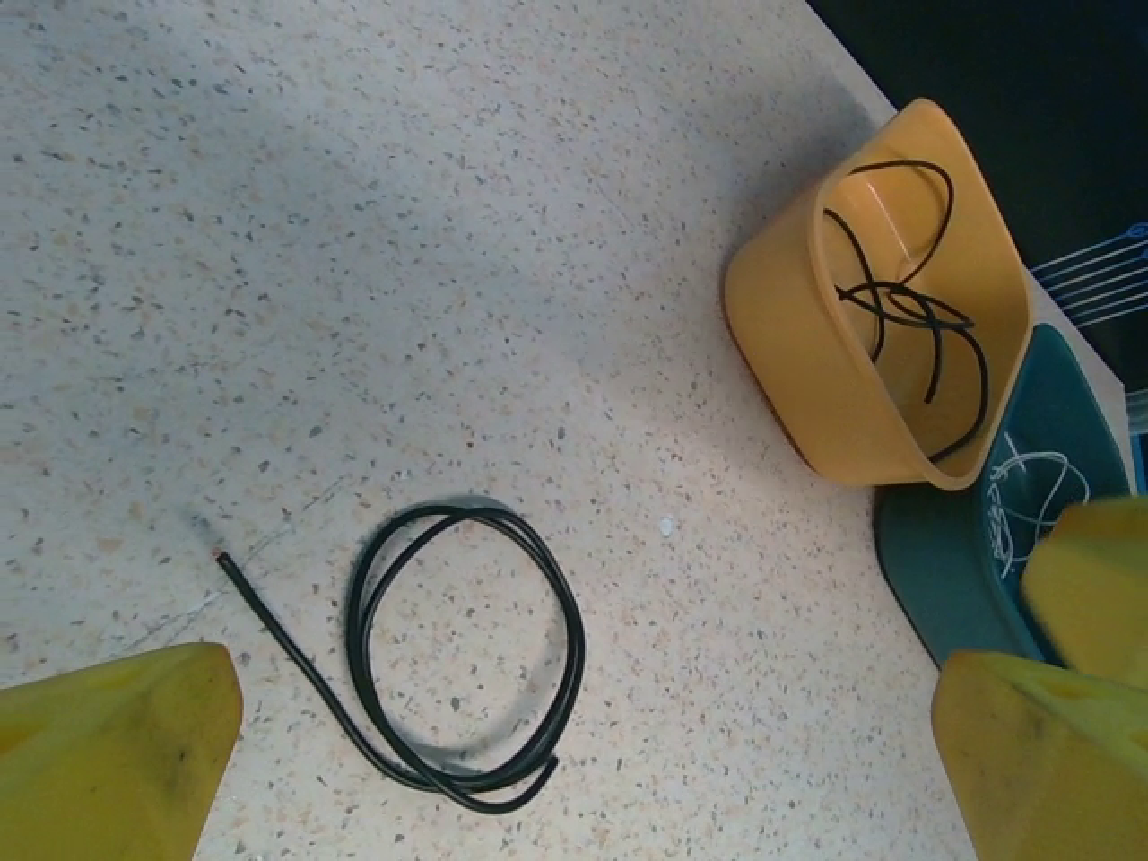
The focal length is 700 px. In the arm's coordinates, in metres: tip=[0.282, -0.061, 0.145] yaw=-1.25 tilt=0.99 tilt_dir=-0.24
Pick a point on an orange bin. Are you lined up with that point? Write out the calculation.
Orange bin: pixel (854, 413)
Where the gripper would land, going straight down: (278, 666)
Error right in the picture ≈ 0.224 m
Error up in the picture ≈ 0.111 m
Picture right, in the arm's axes = (cos(yaw), sin(yaw)) = (cos(-1.25), sin(-1.25)) = (0.315, -0.949)
Picture up, in the arm's axes = (-sin(yaw), cos(yaw)) = (0.949, 0.315)
Move = error right · picture right + error up · picture up = 0.224 · (0.315, -0.949) + 0.111 · (0.949, 0.315) = (0.176, -0.178) m
Goal = tip + move = (0.282, -0.061) + (0.176, -0.178) = (0.458, -0.239) m
Length of the move = √(0.176² + (-0.178)²) = 0.250 m
Lined up (within 0.02 m)? 0.250 ≥ 0.02, so no
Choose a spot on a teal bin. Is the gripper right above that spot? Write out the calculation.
Teal bin: pixel (955, 551)
Where the gripper would land, going straight down: (278, 666)
Error right in the picture ≈ 0.303 m
Error up in the picture ≈ 0.055 m
Picture right, in the arm's axes = (cos(yaw), sin(yaw)) = (cos(-1.25), sin(-1.25)) = (0.315, -0.949)
Picture up, in the arm's axes = (-sin(yaw), cos(yaw)) = (0.949, 0.315)
Move = error right · picture right + error up · picture up = 0.303 · (0.315, -0.949) + 0.055 · (0.949, 0.315) = (0.148, -0.270) m
Goal = tip + move = (0.282, -0.061) + (0.148, -0.270) = (0.430, -0.331) m
Length of the move = √(0.148² + (-0.270)²) = 0.308 m
Lined up (within 0.02 m)? 0.308 ≥ 0.02, so no
